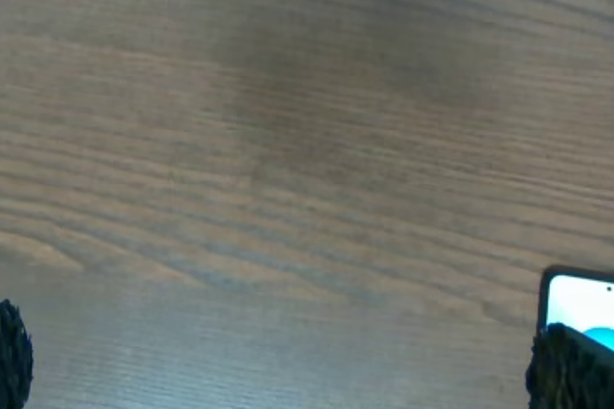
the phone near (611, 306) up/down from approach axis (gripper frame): down by 145 mm
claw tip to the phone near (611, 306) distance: 305 mm
